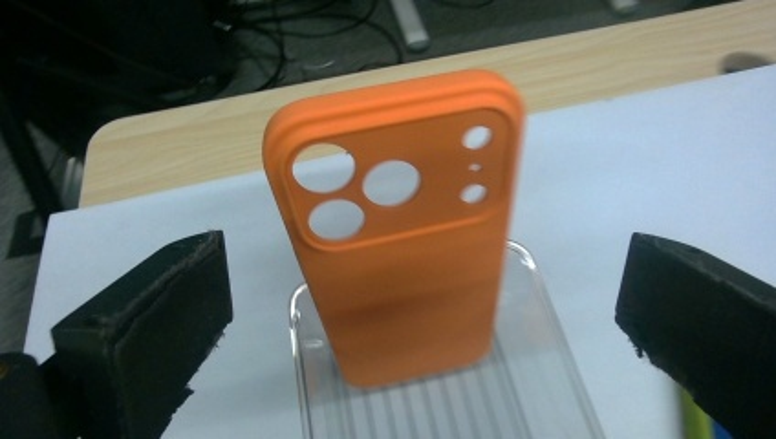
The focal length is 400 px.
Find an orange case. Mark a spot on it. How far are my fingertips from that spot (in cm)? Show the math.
Where the fingertips would meet: at (421, 246), depth ≈ 11.4 cm
Orange case: at (403, 278), depth ≈ 14.9 cm
Forward = object depth − fingertip depth = 14.9 − 11.4 = 3.5 cm
Right of the fingertips ≈ -0.4 cm
Down from the fingertips ≈ 1.5 cm
Total distance = √(forward² + right² + down²) = √(3.5² + (-0.4)² + 1.5²) = 3.8 cm
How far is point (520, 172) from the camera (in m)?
0.27
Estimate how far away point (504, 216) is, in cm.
13.6
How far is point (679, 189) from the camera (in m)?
0.26
